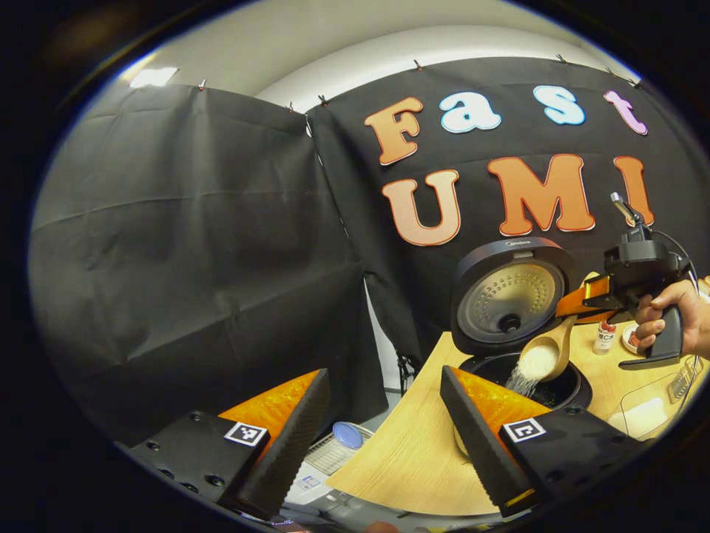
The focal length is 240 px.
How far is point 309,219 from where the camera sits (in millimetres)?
953

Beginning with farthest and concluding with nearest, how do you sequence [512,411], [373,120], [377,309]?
1. [377,309]
2. [373,120]
3. [512,411]

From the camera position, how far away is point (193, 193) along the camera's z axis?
1.743ft

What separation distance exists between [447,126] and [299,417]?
3.399 feet

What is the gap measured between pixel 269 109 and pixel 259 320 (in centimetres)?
104.5

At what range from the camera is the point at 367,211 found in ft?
3.592

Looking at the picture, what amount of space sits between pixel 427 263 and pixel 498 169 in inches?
20.76

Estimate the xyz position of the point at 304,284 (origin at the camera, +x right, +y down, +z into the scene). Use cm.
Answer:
(-18.6, 7.4, 84.9)

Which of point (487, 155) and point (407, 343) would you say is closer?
point (487, 155)

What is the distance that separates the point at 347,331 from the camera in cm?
104.3

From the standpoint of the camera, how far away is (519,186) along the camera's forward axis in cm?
63.3

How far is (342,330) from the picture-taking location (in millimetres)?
1004

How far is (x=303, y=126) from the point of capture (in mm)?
1066

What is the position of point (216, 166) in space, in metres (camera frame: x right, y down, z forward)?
(-0.453, -0.358, 0.603)

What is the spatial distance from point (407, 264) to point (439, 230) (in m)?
0.255

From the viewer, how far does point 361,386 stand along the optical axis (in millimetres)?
1115

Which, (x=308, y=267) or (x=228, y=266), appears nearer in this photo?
(x=228, y=266)

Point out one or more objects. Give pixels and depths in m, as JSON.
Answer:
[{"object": "open rice cooker", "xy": [516, 345], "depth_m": 0.373}]
